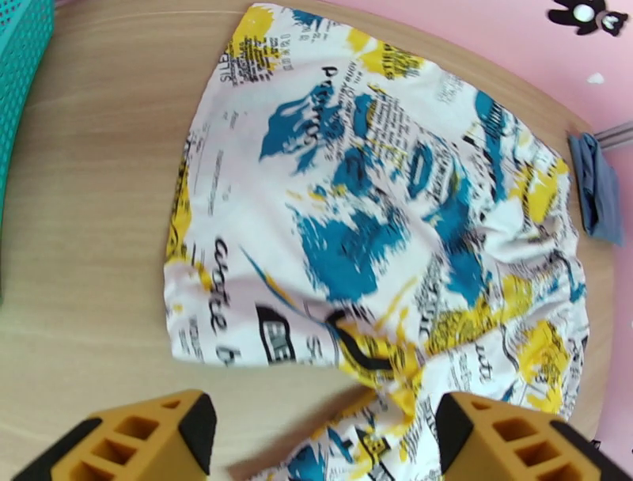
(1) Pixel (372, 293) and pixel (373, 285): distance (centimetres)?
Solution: 0.6 centimeters
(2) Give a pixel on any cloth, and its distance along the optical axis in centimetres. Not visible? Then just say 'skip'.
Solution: (356, 198), 26.8 centimeters
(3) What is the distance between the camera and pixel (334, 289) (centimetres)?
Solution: 25.3 centimeters
